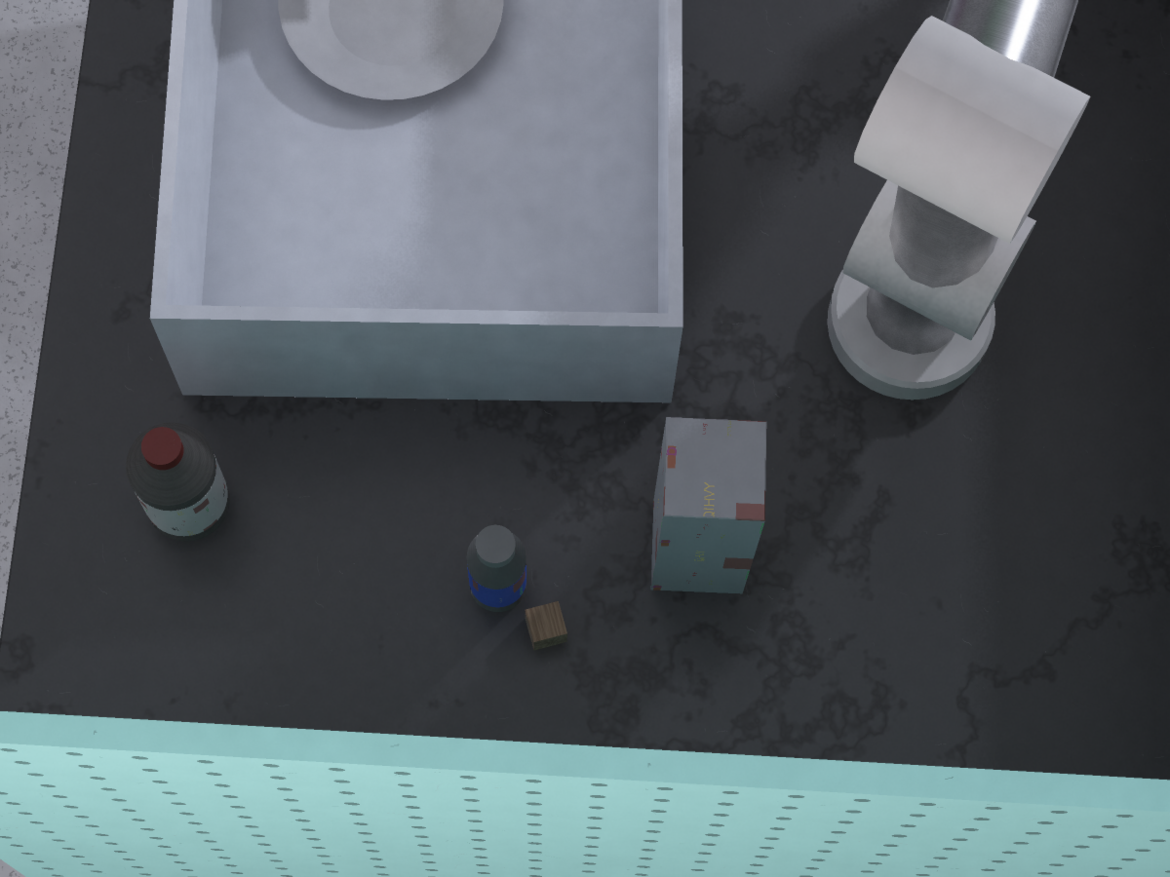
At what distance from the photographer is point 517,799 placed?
1541 mm

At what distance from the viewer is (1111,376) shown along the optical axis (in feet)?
6.379

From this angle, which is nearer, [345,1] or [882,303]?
[882,303]

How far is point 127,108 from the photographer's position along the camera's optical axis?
200.8 centimetres

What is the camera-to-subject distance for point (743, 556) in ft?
5.832

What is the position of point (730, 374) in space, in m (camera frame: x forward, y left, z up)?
(1.939, -0.120, 0.053)

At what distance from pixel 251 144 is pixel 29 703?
0.505 m

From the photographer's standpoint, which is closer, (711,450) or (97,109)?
(711,450)

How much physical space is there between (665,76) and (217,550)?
52.2 centimetres

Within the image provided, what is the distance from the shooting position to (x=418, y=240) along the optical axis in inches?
77.56

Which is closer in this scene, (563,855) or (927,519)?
(563,855)

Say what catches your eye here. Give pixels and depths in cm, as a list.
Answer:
- box (708, 504): 168.9 cm
- block (546, 626): 184.0 cm

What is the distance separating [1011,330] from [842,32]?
30.6 centimetres

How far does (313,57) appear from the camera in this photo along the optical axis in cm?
200.3

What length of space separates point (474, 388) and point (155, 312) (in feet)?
0.903

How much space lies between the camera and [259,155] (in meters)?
1.993

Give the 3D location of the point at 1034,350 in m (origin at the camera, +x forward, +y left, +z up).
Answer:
(1.951, -0.373, 0.073)

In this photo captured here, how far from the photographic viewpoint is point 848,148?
2007mm
